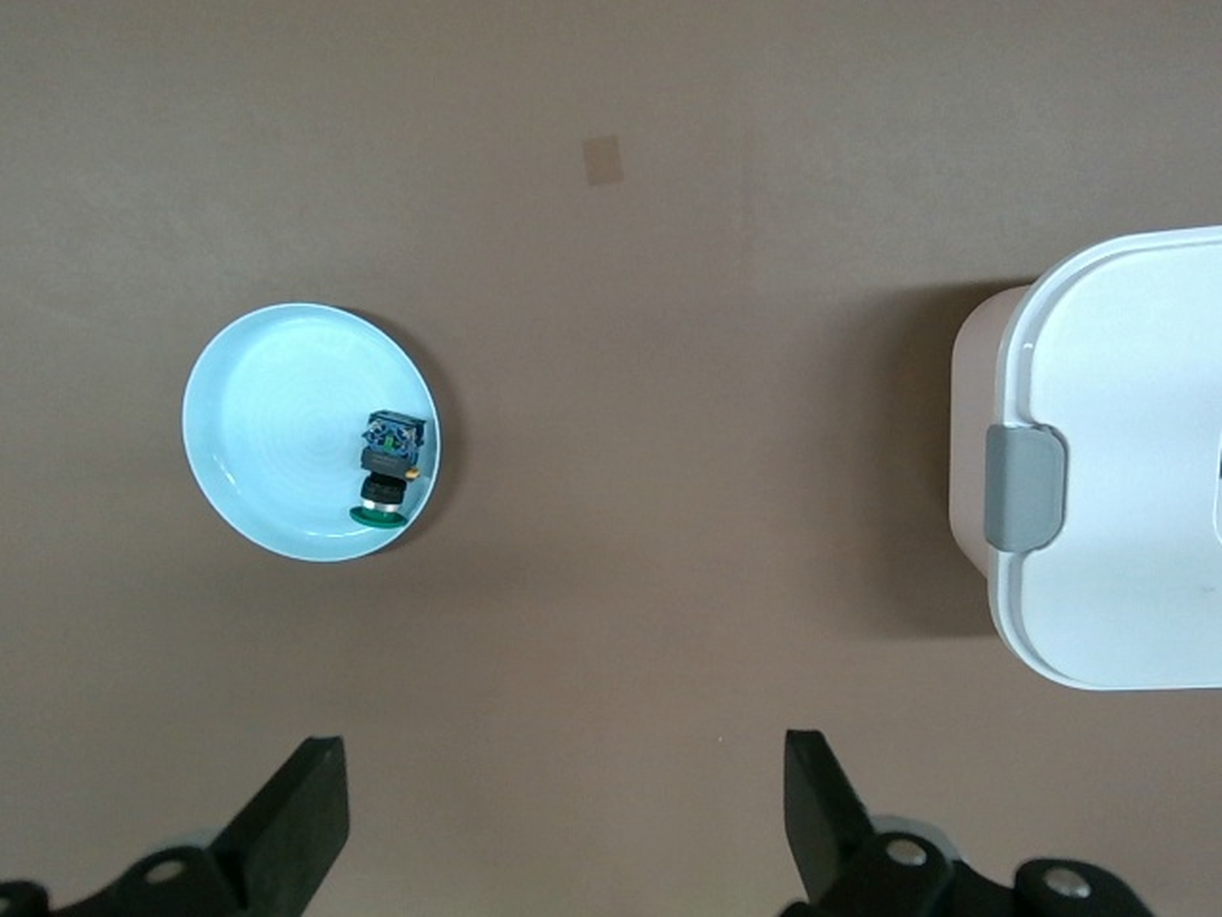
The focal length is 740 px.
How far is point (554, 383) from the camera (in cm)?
52.1
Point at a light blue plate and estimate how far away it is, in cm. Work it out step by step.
Pixel: (287, 386)
Opposite edges: (312, 304), (312, 560)
Span in the image = 560 − 304 = 256 px
True span ≈ 18.4 cm
Depth = focal length × true span ÷ span in the image = 740 × 18.4 ÷ 256 = 53.2 cm
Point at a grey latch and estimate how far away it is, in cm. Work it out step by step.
Pixel: (1024, 457)
Opposite edges: (1026, 428), (1026, 551)
Span in the image = 551 − 428 = 123 px
True span ≈ 6.2 cm
Depth = focal length × true span ÷ span in the image = 740 × 6.2 ÷ 123 = 37.3 cm
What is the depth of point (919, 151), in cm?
47.7
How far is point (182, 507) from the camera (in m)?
0.55
